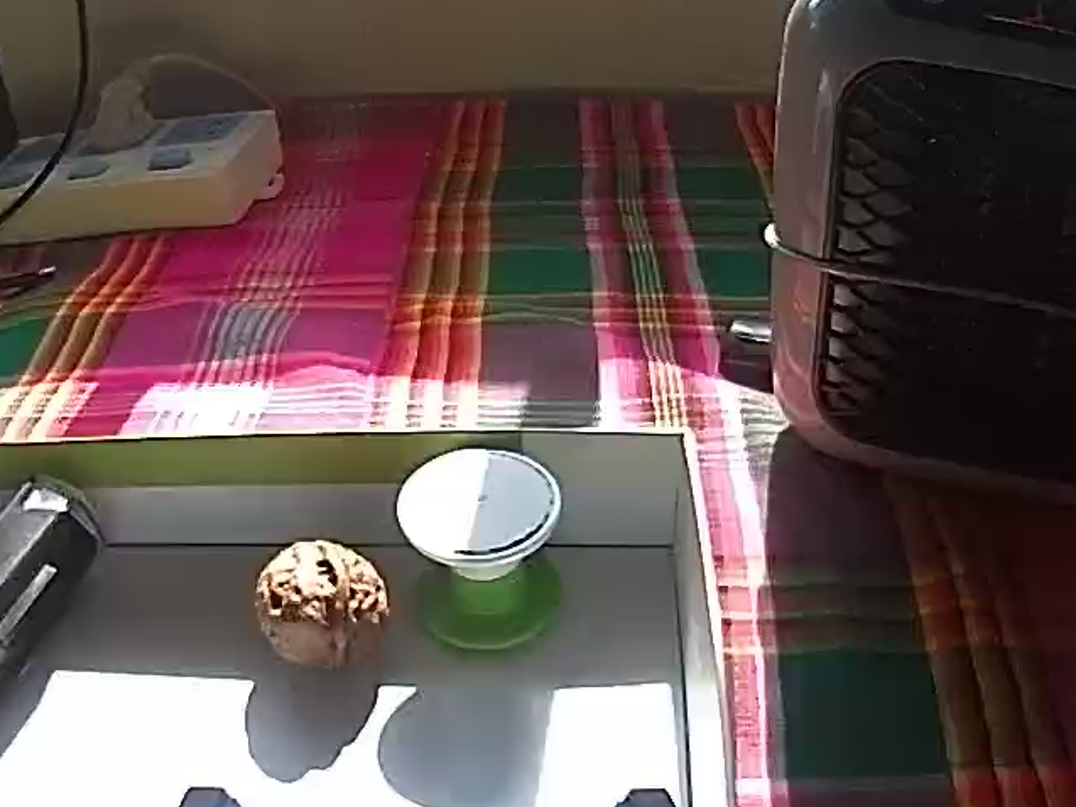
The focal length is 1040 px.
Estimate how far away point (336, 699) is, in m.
0.225
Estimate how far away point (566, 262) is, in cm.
36.3
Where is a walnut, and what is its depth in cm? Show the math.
Location: (316, 598)
Edges: (275, 652), (361, 554)
Size in the image = sqrt((361 - 275)**2 + (652 - 554)**2) = 130 px
True size ~ 2.8 cm
Distance from the camera = focal length * true size / size in the image = 1040 * 2.8 / 130 = 22.4 cm
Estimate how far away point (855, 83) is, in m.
0.194
